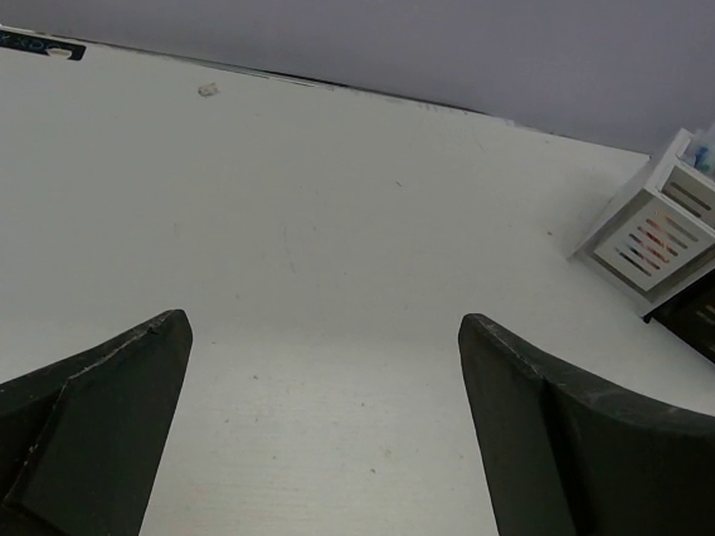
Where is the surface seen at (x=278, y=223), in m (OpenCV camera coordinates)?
(-0.083, -0.047, 0.519)

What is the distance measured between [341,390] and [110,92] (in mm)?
437

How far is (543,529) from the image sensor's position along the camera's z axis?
3.51 inches

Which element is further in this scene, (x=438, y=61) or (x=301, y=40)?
(x=438, y=61)

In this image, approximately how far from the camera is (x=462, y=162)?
67.6 centimetres

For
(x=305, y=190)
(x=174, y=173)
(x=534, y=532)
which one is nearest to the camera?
(x=534, y=532)

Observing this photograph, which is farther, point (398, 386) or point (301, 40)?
point (301, 40)

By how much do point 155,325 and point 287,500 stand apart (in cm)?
28.6

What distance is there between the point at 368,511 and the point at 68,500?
33.2cm

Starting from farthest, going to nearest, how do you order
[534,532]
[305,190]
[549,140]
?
[549,140] → [305,190] → [534,532]

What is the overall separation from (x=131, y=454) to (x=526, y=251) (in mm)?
564

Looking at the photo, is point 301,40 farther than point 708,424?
Yes

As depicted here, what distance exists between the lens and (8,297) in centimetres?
39.0

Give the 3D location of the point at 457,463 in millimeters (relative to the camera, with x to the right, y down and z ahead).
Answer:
(85, 166, 420)

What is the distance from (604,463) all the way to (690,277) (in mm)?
574

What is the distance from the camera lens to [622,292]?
0.61 meters

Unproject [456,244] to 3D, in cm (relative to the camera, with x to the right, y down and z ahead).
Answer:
(11.4, -2.7, 57.7)

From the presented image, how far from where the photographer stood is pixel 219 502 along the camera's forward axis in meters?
0.35

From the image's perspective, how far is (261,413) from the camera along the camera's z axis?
0.40 metres

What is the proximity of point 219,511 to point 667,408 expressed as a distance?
34.1cm

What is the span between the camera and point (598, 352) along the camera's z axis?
0.54 m

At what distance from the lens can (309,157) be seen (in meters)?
0.59

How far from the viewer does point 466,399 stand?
1.508 ft
